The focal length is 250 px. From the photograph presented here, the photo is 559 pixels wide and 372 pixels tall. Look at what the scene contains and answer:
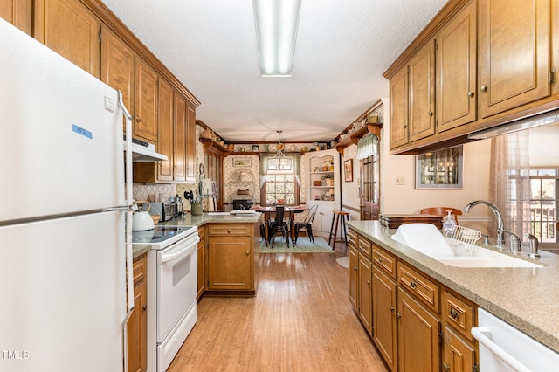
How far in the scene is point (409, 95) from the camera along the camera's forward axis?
2.15 meters

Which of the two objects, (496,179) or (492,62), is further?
(496,179)

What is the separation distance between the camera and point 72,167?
0.85 meters

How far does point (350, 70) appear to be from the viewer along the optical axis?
256cm

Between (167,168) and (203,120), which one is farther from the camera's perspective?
(203,120)

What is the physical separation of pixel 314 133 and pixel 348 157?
94 cm

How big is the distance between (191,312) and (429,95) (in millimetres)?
2691

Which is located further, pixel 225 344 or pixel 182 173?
pixel 182 173

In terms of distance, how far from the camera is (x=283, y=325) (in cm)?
233

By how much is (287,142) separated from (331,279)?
408 cm

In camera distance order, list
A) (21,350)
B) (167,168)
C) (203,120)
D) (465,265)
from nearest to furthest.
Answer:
(21,350), (465,265), (167,168), (203,120)

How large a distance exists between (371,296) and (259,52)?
2.23 m

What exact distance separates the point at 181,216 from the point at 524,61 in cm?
337

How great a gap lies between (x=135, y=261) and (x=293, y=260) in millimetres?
3136

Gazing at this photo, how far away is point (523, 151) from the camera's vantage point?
309cm

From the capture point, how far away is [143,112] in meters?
2.25

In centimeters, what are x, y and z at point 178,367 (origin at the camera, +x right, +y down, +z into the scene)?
(-73, 131, 179)

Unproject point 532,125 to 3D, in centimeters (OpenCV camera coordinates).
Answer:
(127, -31, 125)

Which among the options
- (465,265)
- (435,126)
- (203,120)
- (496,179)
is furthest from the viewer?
(203,120)

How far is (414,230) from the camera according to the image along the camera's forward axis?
1722 mm

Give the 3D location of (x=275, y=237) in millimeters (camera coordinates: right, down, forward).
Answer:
(-97, 1288, 6141)

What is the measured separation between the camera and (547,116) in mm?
1139

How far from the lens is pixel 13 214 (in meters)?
0.66
